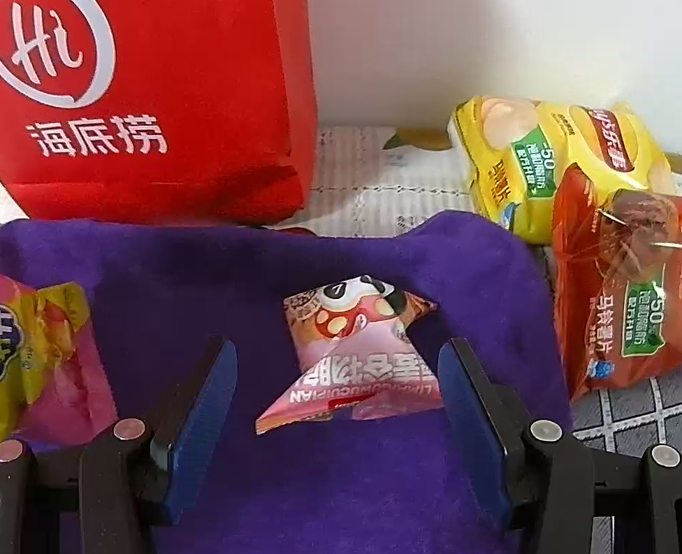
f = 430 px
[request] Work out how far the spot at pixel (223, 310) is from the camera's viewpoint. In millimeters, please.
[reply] around 233 millimeters
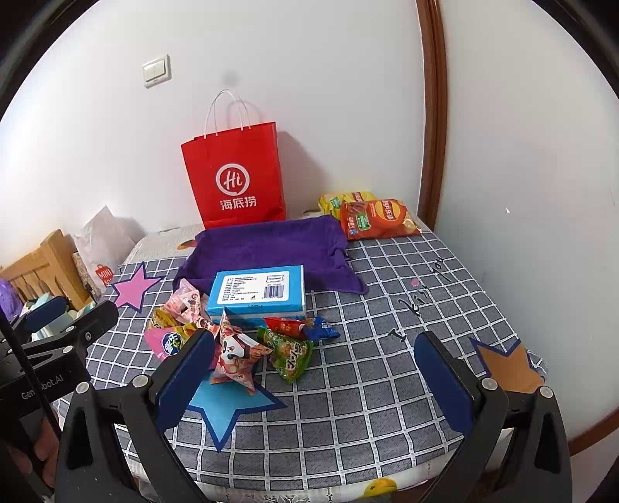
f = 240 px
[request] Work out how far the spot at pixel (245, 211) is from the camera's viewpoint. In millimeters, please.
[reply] around 583 millimeters
